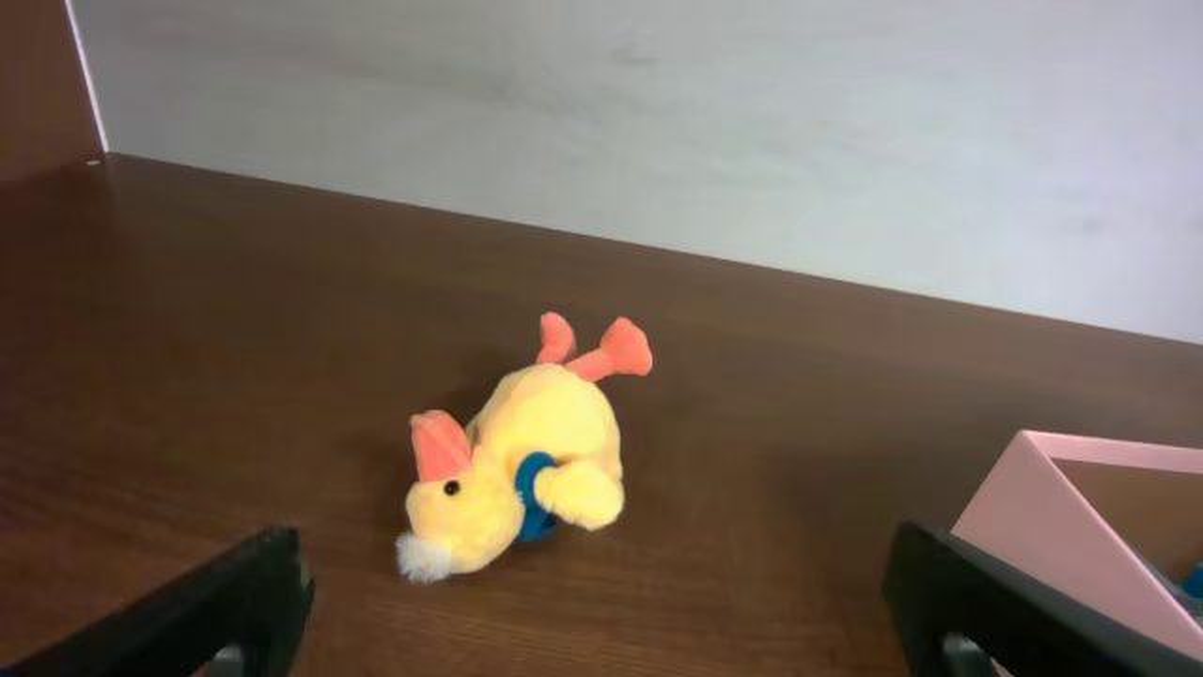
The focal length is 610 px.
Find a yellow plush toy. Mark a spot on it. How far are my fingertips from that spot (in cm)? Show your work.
Where the fingertips would meet: at (597, 556), depth ~ 9.5 cm
Yellow plush toy: at (519, 471), depth ~ 26.7 cm
Forward = object depth - fingertip depth = 26.7 - 9.5 = 17.2 cm
Right of the fingertips ~ -3.6 cm
Down from the fingertips ~ 2.3 cm
Total distance = sqrt(forward**2 + right**2 + down**2) = sqrt(17.2**2 + (-3.6)**2 + 2.3**2) = 17.7 cm
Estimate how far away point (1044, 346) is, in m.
0.557
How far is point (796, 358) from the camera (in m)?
0.472
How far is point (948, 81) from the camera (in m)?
0.517
